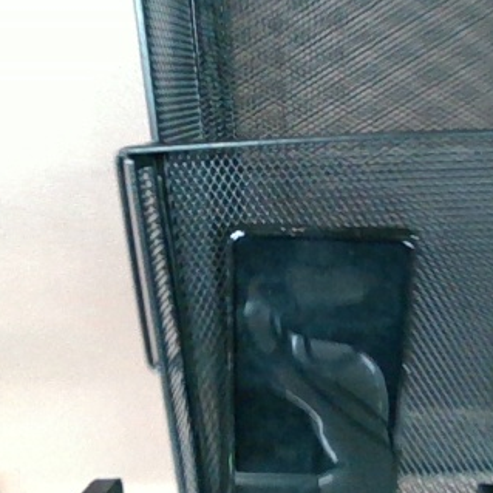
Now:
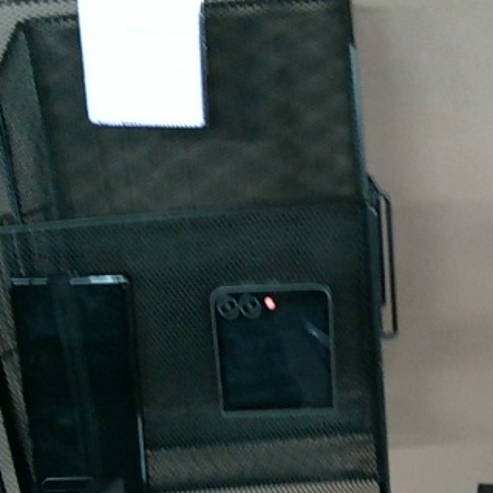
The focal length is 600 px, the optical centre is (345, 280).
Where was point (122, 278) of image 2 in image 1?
[411, 237]
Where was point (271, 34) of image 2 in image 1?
out of view
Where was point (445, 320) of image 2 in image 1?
out of view
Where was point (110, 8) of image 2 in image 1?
out of view
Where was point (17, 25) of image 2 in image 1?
out of view
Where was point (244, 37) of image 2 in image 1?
out of view
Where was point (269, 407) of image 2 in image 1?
out of view
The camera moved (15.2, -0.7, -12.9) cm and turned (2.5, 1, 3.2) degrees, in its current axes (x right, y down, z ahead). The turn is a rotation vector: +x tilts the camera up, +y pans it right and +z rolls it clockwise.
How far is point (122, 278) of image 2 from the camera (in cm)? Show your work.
In image 1: (411, 237)
Lens distortion: small
With the camera's turn undone = (411, 237) rotated by (-2.5, -1, -3.2) degrees = (399, 260)
Parallax in x = 399 - 122 = 277 px
Pixels from centre = 399 - 345 = 54 px
Depth = (focal length · move right - pixels from centre · move ahead) / parallax = (600 · 15.2 - 54 · (-12.9)) / 277 = (9120 - (-696.6)) / 277 = 9816.6 / 277 = 35.4 cm
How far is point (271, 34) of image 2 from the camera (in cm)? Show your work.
In image 1: out of view, so can't triangulate
Estimated depth ≈ 44.7 cm
